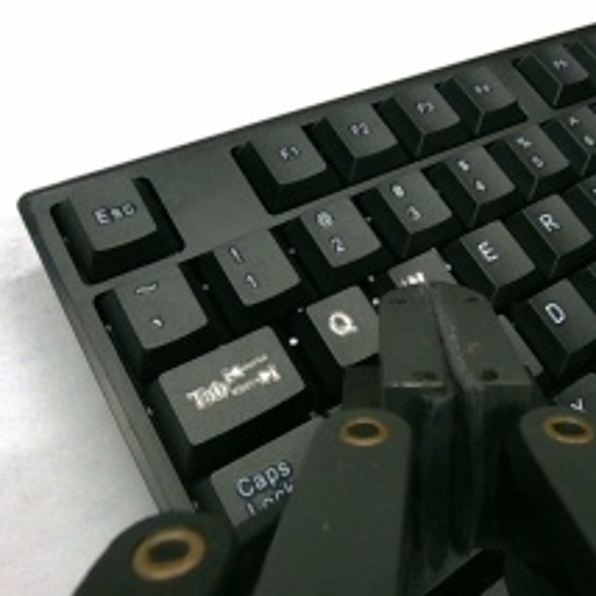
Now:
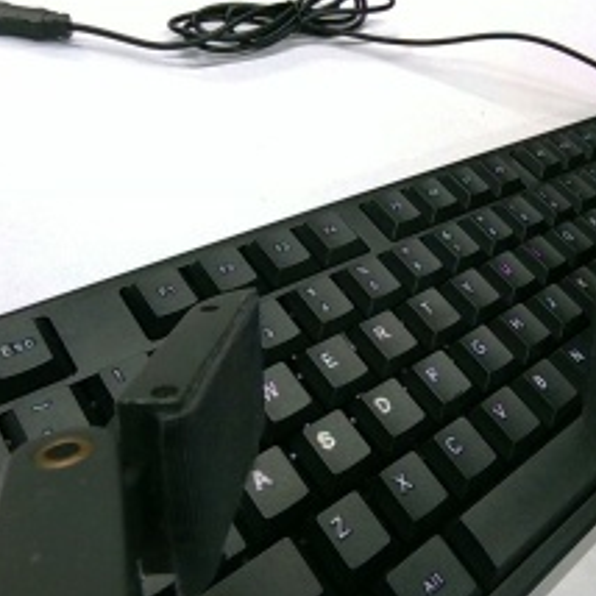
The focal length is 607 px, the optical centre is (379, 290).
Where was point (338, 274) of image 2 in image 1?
[493, 145]
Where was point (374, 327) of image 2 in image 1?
[540, 214]
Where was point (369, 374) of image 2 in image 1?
[536, 273]
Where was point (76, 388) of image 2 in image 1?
[186, 267]
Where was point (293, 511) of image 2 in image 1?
hidden
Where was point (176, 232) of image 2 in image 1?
[287, 86]
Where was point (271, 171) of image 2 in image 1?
[394, 18]
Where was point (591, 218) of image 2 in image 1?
out of view
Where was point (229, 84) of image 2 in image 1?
out of view
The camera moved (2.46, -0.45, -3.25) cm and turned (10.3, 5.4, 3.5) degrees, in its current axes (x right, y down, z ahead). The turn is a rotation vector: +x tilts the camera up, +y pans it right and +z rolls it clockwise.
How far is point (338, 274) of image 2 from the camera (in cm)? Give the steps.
Same point in image 1: (493, 145)
Lens distortion: small
Without the rotation = (493, 145) rotated by (-10.3, -5.4, -3.5) degrees = (427, 253)
Disparity in x = 427 − 338 = 89 px
Pixels from centre = 427 − 379 = 48 px
Depth = (focal length × move right − pixels from centre × move ahead) / disparity = (607 × 2.46 − 48 × (-3.25)) / 89 = (1493.22 − (-156)) / 89 = 1649.22 / 89 = 18.5 cm
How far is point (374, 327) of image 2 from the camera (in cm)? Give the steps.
Same point in image 1: (540, 214)
Lens distortion: small
Without the rotation = (540, 214) rotated by (-10.3, -5.4, -3.5) degrees = (478, 316)
Disparity in x = 478 − 374 = 104 px
Pixels from centre = 478 − 379 = 99 px
Depth = (focal length × move right − pixels from centre × move ahead) / disparity = (607 × 2.46 − 99 × (-3.25)) / 104 = (1493.22 − (-321.75)) / 104 = 1814.97 / 104 = 17.5 cm
